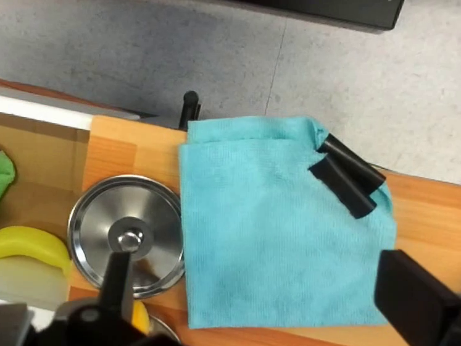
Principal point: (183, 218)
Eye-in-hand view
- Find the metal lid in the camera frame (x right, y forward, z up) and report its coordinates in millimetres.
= (-42, 355, 6)
